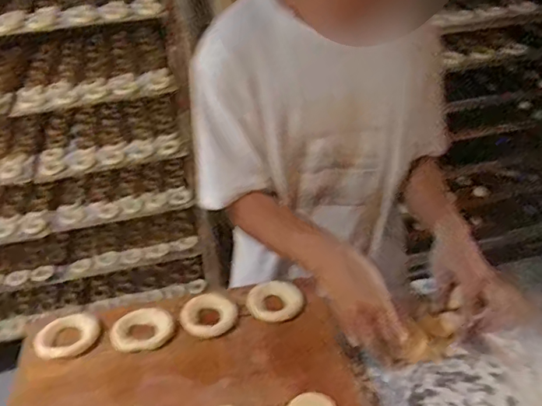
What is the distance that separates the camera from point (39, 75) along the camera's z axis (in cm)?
160.4

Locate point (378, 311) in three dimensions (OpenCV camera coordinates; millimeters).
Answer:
(142, 143, 691)

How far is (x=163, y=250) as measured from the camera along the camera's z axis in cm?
174.2

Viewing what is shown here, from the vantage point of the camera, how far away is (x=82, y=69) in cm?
163.6

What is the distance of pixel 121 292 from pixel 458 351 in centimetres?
144.1

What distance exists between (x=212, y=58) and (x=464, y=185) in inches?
33.79

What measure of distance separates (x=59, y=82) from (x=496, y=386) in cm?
145.3

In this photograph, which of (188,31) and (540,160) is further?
(188,31)

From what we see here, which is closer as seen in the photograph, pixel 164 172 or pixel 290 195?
pixel 290 195

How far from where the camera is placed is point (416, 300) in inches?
31.51

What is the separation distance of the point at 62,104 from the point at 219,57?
2.646 ft

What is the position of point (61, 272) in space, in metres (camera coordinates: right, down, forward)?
(-0.687, 0.228, 1.718)

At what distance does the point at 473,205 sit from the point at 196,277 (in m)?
0.970

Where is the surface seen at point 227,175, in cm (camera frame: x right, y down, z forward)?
(-7.0, -4.4, 83.9)

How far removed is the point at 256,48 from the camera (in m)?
0.754

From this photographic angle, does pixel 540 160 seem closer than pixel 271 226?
No

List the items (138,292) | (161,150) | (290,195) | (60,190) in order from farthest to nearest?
(138,292) → (60,190) → (161,150) → (290,195)

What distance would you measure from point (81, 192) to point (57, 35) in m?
0.493

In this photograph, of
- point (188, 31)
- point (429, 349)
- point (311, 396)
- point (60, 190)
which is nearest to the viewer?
point (311, 396)

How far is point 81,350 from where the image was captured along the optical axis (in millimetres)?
738

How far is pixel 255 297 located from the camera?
2.584 ft

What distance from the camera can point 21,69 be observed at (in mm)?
1585

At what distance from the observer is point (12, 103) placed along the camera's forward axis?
1.358m
